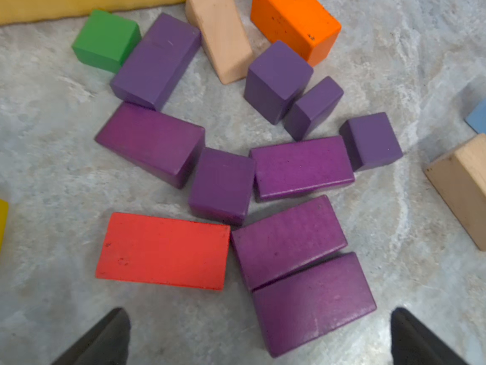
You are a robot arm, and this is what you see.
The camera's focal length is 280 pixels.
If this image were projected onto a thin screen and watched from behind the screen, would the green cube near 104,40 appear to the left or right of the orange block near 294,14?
Right.
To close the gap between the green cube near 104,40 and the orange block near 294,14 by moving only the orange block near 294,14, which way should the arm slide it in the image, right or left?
Left.
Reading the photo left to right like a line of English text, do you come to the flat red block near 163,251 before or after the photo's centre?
Before.
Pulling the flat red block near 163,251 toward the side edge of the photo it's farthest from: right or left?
Right.
